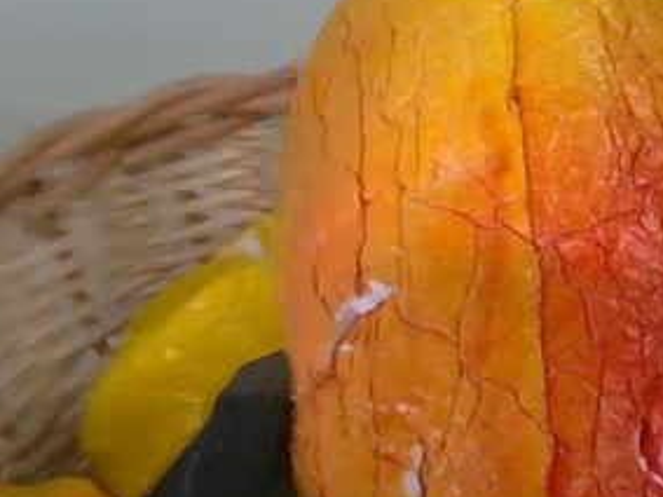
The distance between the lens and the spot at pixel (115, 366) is 22 cm.
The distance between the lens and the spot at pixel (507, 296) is 7 cm.
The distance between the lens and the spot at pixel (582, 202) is 7 cm.
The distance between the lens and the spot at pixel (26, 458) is 23 cm.
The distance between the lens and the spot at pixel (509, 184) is 7 cm.
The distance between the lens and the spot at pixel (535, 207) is 7 cm.
